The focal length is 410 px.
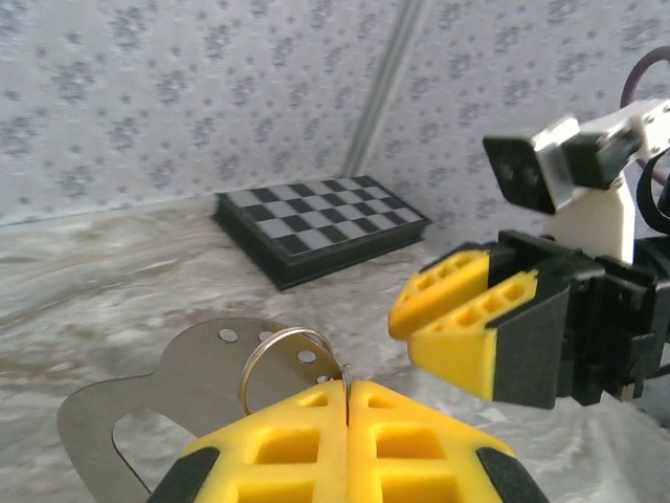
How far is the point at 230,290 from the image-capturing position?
1.682 feet

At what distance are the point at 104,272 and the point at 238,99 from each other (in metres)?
0.326

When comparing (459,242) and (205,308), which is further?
(459,242)

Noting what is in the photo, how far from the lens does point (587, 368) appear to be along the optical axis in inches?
7.32

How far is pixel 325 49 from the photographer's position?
694 millimetres

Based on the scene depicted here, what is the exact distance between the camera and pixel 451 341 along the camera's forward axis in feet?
0.572

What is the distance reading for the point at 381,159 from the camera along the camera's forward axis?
2.919ft

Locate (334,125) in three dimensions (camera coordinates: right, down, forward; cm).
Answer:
(-1.1, -25.6, 83.0)

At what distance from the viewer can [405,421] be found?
0.234 feet

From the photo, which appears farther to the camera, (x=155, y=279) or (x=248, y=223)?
(x=248, y=223)

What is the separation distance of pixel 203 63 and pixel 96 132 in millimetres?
167

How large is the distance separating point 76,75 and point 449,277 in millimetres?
481

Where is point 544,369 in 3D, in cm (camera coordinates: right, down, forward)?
(8.9, 5.1, 17.8)

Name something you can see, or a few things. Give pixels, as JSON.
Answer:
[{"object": "flat grey metal plate", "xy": [158, 410]}, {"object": "keyring", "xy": [281, 333]}]

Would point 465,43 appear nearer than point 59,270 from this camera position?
No

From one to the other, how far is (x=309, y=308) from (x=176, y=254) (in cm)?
18.7

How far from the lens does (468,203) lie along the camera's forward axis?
783 millimetres

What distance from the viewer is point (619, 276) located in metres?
0.181
